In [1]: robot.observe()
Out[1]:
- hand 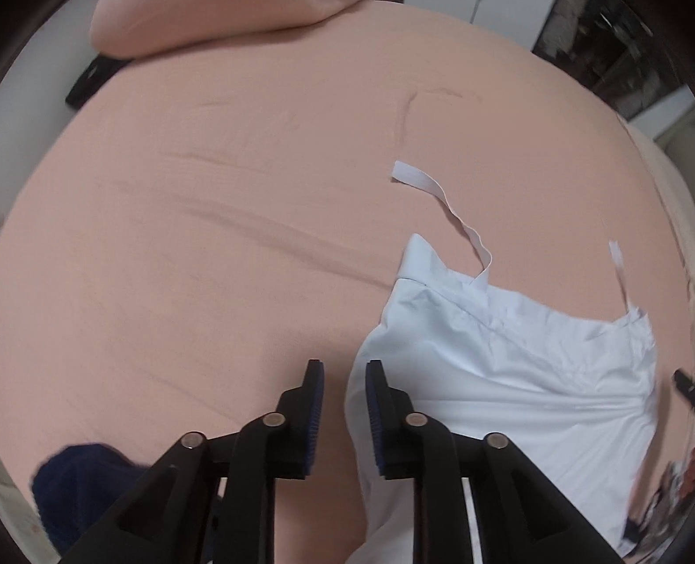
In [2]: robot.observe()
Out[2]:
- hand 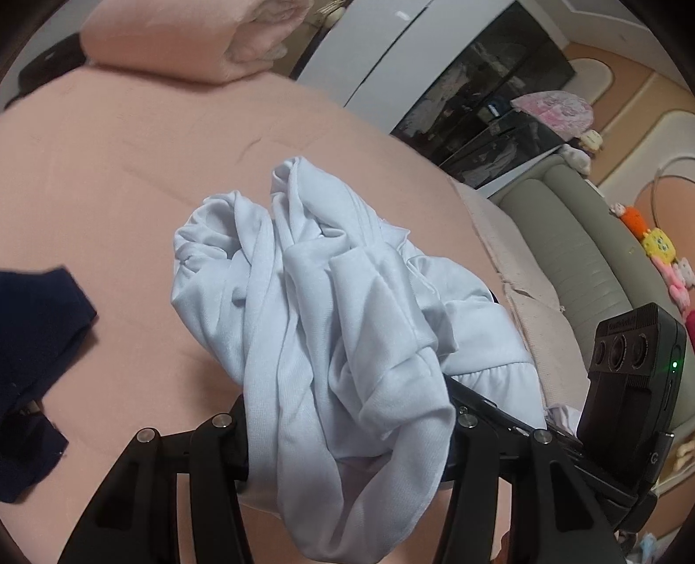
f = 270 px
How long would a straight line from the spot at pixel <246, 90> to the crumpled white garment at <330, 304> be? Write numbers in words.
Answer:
Thirty-three inches.
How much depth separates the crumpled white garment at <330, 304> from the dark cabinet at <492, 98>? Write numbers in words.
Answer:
Fifty-five inches.
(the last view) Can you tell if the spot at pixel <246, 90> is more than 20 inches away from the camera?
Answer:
Yes.
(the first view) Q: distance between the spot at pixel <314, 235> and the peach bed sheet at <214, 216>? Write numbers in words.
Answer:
Three inches.
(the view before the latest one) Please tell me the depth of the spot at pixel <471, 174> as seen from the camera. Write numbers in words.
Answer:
Nine inches.
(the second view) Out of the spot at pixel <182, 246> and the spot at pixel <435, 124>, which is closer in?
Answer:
The spot at pixel <182, 246>.
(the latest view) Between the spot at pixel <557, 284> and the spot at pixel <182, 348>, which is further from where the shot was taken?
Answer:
The spot at pixel <557, 284>.
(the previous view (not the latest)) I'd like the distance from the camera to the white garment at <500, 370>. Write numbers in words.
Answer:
Six inches.
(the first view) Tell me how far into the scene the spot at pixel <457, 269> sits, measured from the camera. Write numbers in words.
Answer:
Eight inches.
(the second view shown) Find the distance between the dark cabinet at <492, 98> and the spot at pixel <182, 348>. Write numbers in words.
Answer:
Ninety-one inches.
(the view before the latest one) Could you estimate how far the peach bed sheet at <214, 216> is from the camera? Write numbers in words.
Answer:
Eight inches.
